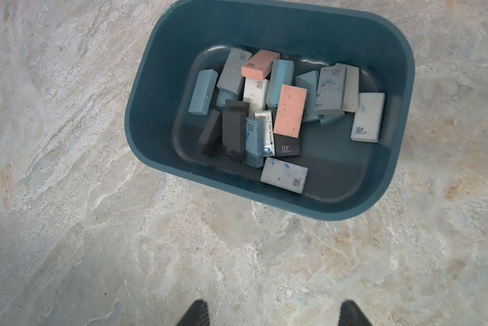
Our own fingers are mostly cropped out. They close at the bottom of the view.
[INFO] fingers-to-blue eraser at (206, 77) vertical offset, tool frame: up 1.3 inches
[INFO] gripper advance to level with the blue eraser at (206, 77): 9.1 inches
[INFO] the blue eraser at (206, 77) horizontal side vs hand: left
